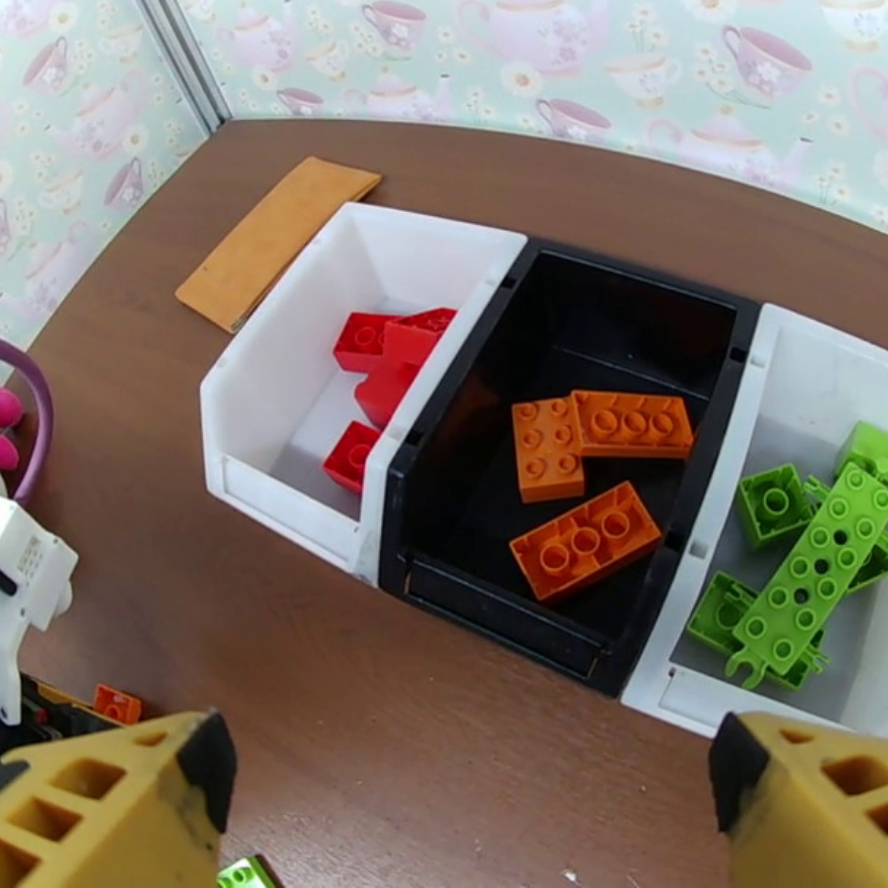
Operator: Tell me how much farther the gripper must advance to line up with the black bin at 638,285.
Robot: Approx. 22.3cm.
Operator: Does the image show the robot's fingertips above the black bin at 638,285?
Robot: No.
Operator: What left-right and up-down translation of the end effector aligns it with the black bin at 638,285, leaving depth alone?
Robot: Approximately 6.9cm right and 2.8cm up.
